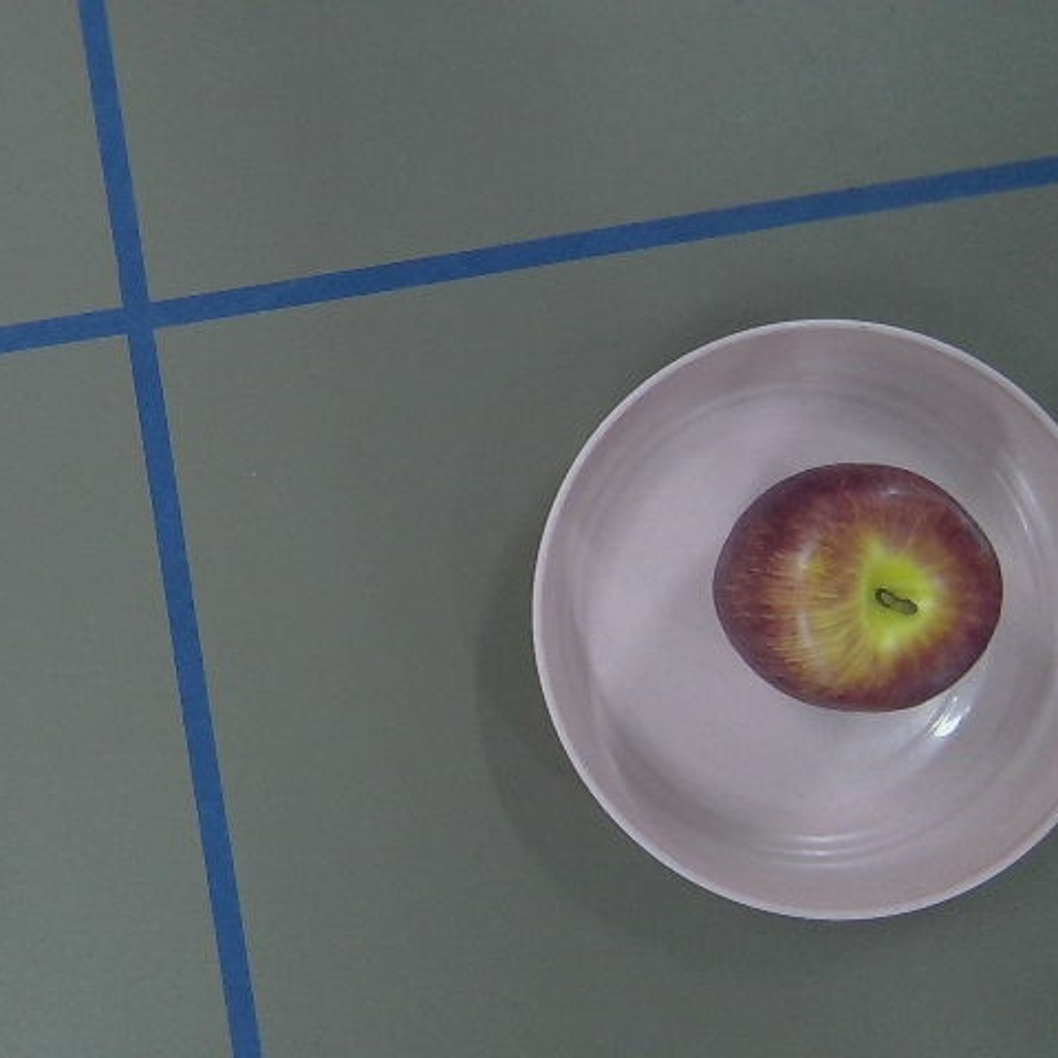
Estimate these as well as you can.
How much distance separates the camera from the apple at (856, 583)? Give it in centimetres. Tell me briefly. 30.0 cm from the camera.
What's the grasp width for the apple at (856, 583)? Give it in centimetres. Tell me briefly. 7.8 cm
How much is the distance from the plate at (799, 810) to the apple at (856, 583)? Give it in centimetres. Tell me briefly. Close to 10.4 cm.
